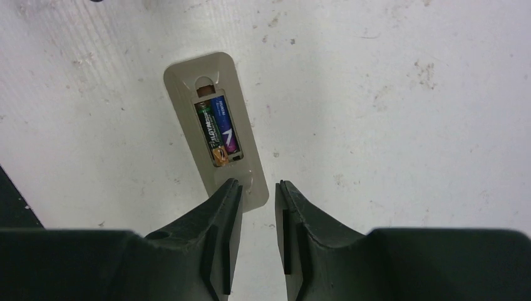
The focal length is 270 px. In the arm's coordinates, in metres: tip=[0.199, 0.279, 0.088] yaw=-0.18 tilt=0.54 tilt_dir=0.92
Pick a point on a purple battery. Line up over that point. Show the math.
Purple battery: at (220, 111)
Where the gripper would land: (237, 143)
Error right in the image ≈ -0.012 m
Error up in the image ≈ 0.025 m
Image right, in the arm's axes = (cos(yaw), sin(yaw)) = (cos(-0.18), sin(-0.18)) = (0.984, -0.179)
Image up, in the arm's axes = (-sin(yaw), cos(yaw)) = (0.179, 0.984)
Move = error right × image right + error up × image up = -0.012 × (0.984, -0.179) + 0.025 × (0.179, 0.984) = (-0.007, 0.027) m
Goal = tip + move = (0.199, 0.279) + (-0.007, 0.027) = (0.192, 0.306) m
Length of the move = √((-0.007)² + 0.027²) = 0.028 m
Lined up before the move (within 0.02 m)? 0.028 ≥ 0.02, so no
